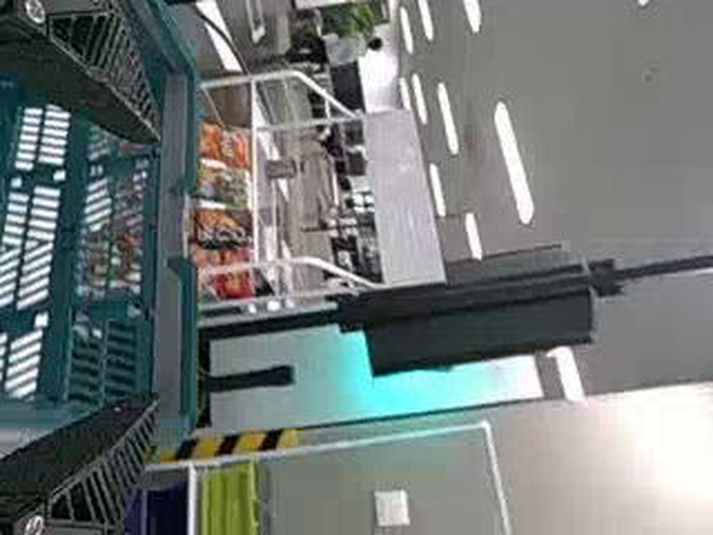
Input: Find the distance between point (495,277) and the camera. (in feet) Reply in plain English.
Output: 4.9 feet from the camera.
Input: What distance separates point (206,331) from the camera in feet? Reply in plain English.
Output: Looks like 4.9 feet.
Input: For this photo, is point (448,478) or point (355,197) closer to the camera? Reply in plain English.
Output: Point (448,478) is nearer the lens.
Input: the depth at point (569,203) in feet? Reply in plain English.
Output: I'd say 12.1 feet.
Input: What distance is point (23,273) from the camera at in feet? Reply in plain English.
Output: Approximately 1.7 feet.
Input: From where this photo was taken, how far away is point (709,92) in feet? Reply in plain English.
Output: Its depth is about 7.1 feet.
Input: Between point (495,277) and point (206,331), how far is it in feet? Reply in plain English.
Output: About 3.0 feet, straight-line.
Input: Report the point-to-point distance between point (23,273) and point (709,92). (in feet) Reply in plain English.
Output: 8.8 feet
